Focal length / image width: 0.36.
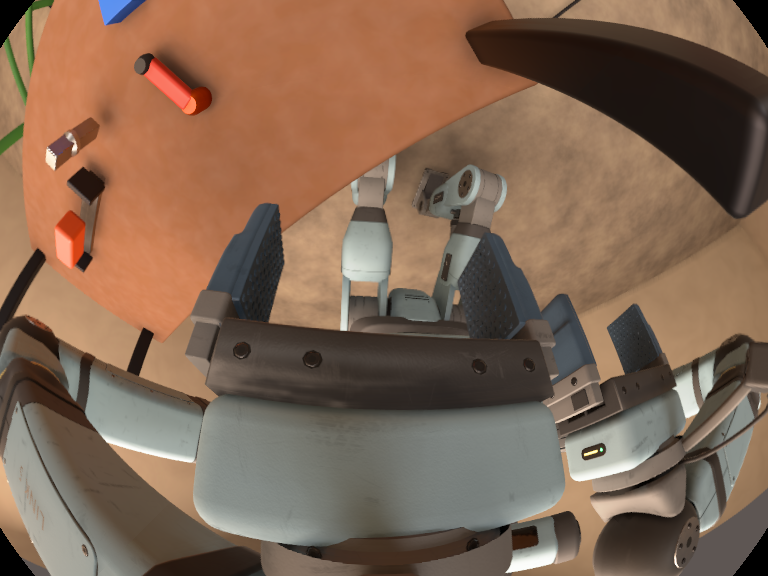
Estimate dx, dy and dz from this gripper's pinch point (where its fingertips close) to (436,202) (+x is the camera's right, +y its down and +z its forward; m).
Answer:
(0.199, -0.301, 0.848)

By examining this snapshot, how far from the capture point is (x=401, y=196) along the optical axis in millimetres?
1302

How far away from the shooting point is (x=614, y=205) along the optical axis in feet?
4.126

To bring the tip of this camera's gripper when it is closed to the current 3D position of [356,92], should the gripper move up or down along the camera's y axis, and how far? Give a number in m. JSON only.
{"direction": "up", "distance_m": 0.216}

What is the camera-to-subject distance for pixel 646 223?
1331 mm

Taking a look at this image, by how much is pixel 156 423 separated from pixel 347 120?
0.432 metres

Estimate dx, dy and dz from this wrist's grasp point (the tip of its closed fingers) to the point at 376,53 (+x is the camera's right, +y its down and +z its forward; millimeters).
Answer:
(-7, -248, 101)

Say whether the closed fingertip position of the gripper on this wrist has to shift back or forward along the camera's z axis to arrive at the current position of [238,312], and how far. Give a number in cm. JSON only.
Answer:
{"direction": "back", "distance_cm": 4.9}

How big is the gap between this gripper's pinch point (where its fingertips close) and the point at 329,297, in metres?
1.836

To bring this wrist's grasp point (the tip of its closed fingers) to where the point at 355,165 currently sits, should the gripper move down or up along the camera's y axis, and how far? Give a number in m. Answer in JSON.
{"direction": "up", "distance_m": 0.150}

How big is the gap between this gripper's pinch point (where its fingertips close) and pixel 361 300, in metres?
0.675

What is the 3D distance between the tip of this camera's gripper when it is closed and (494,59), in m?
0.244

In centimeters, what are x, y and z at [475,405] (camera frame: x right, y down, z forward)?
(2.3, 3.0, 6.2)

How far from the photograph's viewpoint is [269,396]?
0.176 ft

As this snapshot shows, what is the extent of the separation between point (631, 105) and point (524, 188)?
4.598ft

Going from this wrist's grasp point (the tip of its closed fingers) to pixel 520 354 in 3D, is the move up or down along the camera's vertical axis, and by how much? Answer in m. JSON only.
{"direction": "down", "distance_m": 0.040}

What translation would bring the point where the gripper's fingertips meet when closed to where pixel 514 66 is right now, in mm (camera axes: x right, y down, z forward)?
(115, -171, 32)

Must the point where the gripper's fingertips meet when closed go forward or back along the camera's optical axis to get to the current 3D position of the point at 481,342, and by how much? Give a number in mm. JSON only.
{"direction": "back", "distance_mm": 57}

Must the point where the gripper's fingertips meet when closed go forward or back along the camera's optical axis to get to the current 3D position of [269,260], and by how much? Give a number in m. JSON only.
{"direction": "back", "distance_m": 0.024}

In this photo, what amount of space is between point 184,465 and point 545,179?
3.138 m
